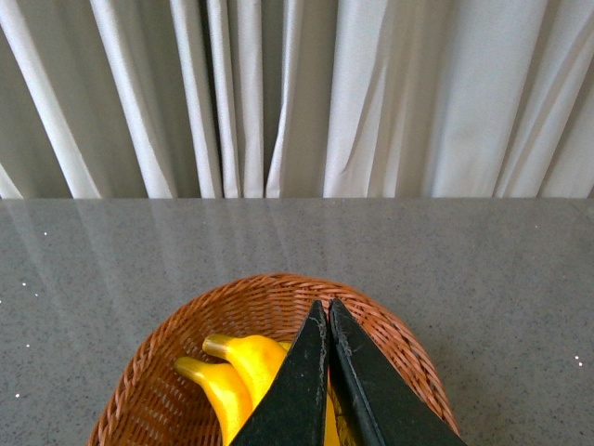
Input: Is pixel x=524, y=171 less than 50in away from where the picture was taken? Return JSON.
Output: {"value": true}
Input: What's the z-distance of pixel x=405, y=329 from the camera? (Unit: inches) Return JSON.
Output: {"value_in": 11.8}
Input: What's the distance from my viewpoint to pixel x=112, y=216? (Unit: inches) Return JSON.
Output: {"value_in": 22.6}
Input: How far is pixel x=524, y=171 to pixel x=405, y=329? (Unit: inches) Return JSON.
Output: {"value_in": 16.4}
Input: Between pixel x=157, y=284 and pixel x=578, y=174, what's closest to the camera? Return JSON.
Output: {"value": "pixel x=157, y=284"}
